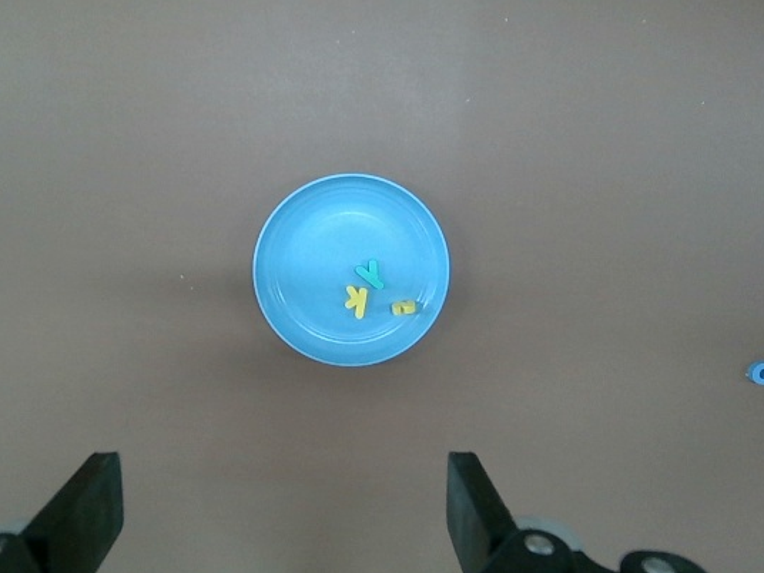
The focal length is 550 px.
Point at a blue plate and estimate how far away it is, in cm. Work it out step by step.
Location: (347, 221)
Edge pixels: (253, 270), (448, 270)
Apparent size = 448 - 253 = 195 px
Real size ≈ 19.7 cm
Distance from the camera = focal length · real size / apparent size = 550 · 19.7 / 195 = 55.6 cm
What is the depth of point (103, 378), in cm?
60.7
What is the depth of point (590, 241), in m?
0.570
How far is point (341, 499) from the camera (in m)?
0.623
